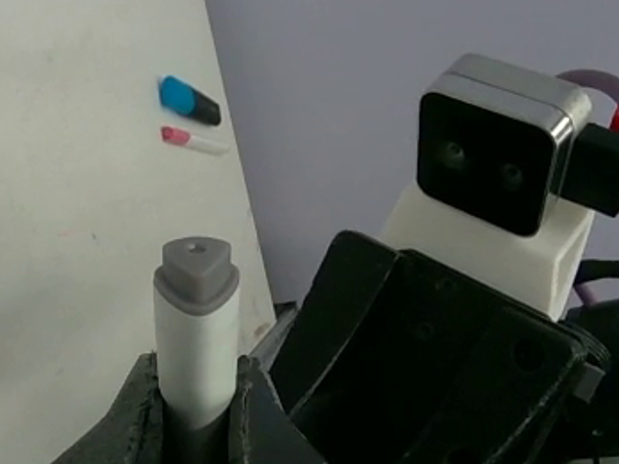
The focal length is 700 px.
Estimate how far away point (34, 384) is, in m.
0.380
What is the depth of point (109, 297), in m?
0.463
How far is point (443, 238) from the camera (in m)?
0.212
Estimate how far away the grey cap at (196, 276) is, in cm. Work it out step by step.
Real size ≈ 1.2 cm
Endpoints: (196, 238), (196, 314)
Size in pixels = 314 - 238 = 76 px
Depth = focal length × real size / size in pixels = 700 × 1.2 / 76 = 11.1 cm
